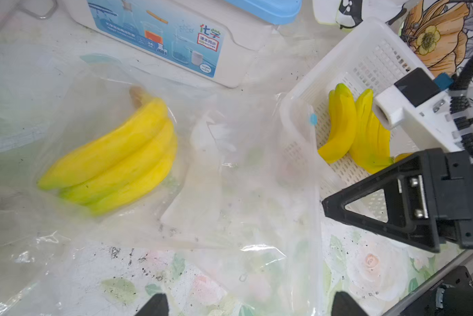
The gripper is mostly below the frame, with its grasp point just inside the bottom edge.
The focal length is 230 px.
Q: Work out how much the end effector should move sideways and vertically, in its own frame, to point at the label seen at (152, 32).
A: Left: 14.4 cm, then up: 11.3 cm.
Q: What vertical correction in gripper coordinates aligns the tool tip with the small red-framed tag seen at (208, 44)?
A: Up: 9.8 cm.
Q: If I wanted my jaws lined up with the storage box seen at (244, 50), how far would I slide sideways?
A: Left: 1.2 cm.
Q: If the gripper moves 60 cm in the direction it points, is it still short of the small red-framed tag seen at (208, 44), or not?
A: No.
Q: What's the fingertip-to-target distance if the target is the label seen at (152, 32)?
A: About 36.7 cm.
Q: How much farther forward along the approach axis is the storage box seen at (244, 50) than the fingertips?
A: About 30.4 cm.
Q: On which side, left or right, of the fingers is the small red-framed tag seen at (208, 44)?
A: Left.
